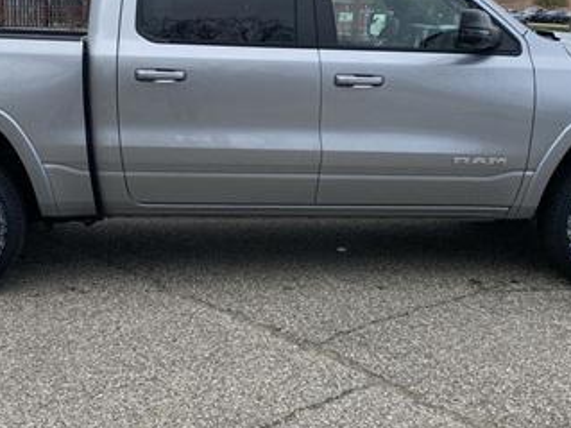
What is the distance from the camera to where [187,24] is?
186 inches

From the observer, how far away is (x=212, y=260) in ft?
18.4

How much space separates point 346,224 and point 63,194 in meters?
2.54

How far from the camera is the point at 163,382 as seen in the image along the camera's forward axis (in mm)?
3771

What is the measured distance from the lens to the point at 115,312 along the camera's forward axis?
15.1 ft

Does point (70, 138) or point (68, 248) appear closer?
point (70, 138)

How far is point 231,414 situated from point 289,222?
3.24 meters

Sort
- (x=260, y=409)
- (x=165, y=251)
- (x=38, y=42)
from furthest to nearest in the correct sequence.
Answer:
(x=165, y=251)
(x=38, y=42)
(x=260, y=409)

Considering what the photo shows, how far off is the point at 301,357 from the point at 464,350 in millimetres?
782

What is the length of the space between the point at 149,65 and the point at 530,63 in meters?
2.08

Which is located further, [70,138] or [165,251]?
[165,251]

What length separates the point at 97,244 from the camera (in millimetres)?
5945

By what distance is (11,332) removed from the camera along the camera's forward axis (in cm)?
428

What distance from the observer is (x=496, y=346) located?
14.1ft

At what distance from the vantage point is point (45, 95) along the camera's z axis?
15.0 ft

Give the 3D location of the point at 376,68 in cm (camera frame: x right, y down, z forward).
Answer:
(49, -78, 475)

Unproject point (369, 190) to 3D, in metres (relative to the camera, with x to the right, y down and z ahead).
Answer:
(0.46, -0.13, 4.92)

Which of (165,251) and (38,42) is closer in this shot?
(38,42)

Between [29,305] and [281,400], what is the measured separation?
1716 mm

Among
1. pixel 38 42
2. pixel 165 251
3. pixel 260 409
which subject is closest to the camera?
pixel 260 409

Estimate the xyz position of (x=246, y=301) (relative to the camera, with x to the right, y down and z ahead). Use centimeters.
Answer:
(-22, 48, 484)

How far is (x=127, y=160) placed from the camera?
15.5ft

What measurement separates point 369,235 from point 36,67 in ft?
9.10
